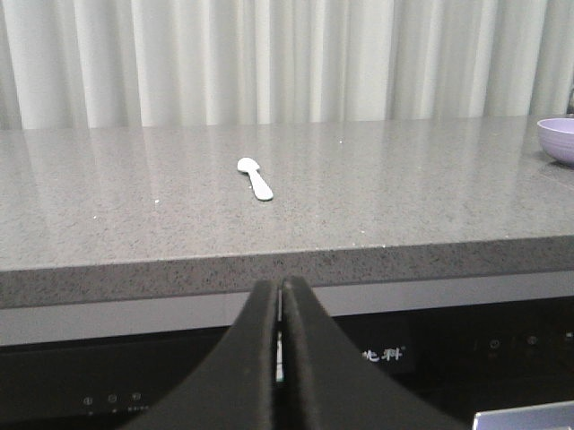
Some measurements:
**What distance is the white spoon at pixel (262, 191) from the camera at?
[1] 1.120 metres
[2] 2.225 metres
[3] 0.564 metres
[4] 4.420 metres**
[3] 0.564 metres

